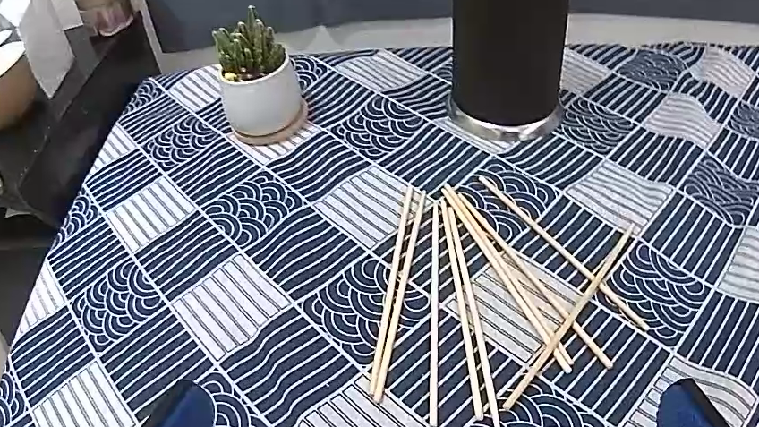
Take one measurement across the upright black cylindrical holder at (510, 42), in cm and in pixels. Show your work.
Actual span ≈ 10.2 cm
Opposite edges: (451, 45), (564, 48)
Span in the image = sqrt((564 - 451)^2 + (48 - 45)^2) = 113 px
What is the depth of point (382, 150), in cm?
50.7
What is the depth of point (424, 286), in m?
0.40
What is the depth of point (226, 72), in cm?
48.1
